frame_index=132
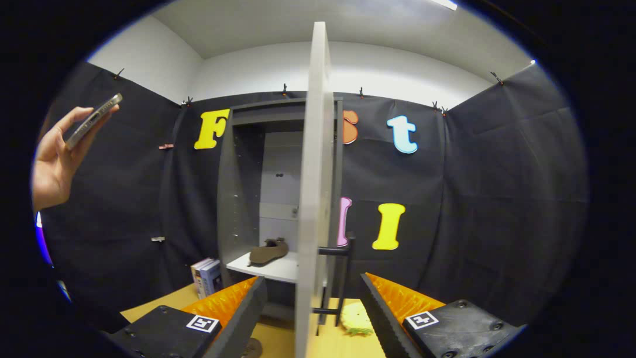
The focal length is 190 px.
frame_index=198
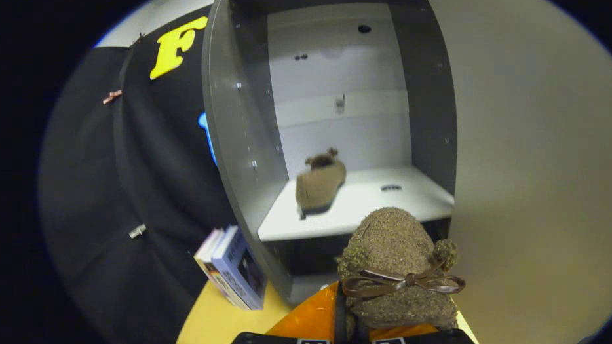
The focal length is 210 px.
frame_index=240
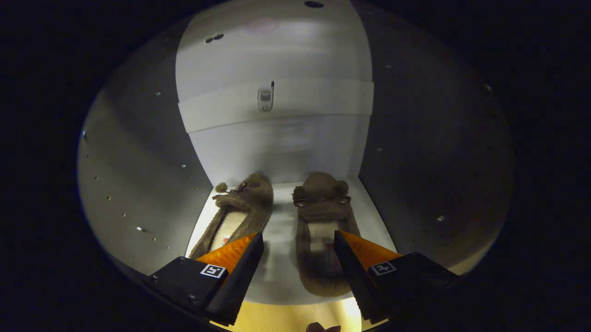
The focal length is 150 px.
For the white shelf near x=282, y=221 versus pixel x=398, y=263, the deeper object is the white shelf near x=282, y=221.
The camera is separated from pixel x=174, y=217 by 17.6 centimeters.
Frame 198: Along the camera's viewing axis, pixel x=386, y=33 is 43.4 centimeters out.
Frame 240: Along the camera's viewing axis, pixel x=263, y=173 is 30.4 centimeters out.
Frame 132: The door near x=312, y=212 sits 17.0 centimeters from the camera.
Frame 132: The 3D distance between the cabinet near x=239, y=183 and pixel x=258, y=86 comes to 90.7 centimeters.
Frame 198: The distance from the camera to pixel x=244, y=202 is 33.3 centimeters.
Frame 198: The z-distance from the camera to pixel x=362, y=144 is 55.0 centimeters.
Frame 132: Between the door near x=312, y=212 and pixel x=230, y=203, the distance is 52.5 centimeters.
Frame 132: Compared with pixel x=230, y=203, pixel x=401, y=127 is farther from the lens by 41.0 centimeters.
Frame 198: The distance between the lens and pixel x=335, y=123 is 53.9 centimeters.
